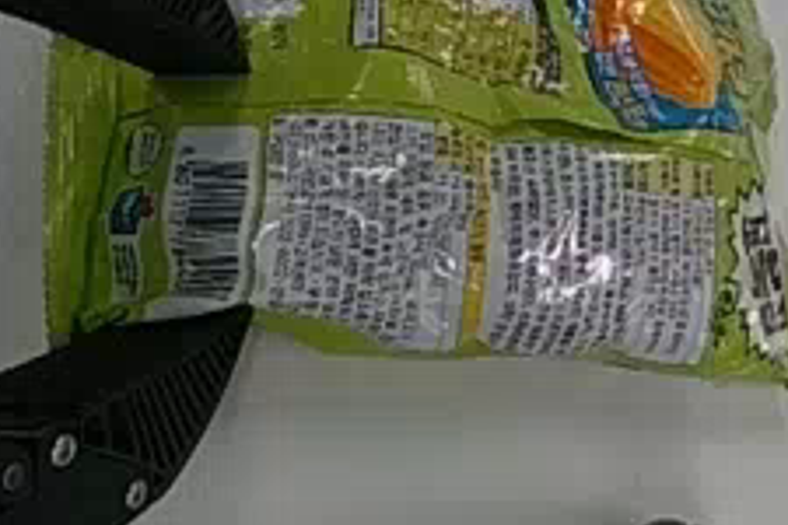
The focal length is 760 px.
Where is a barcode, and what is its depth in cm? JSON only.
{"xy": [211, 190], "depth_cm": 17.2}
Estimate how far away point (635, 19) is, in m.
0.236
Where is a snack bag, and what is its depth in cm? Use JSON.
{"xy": [467, 183], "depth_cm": 18.8}
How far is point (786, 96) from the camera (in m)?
0.329
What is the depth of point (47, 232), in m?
0.171
